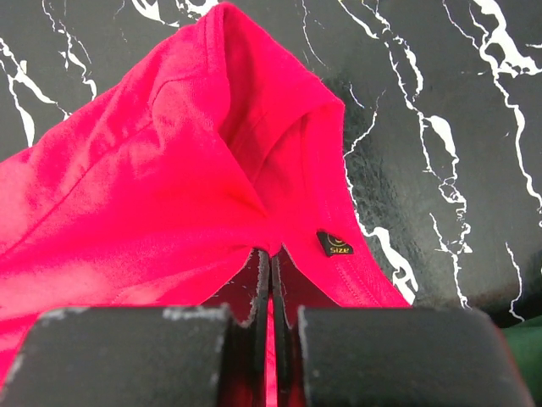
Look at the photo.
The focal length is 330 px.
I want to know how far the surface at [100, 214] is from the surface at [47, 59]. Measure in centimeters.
11.1
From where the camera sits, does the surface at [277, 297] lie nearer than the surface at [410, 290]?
Yes.
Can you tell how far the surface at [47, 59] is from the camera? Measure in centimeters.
20.2
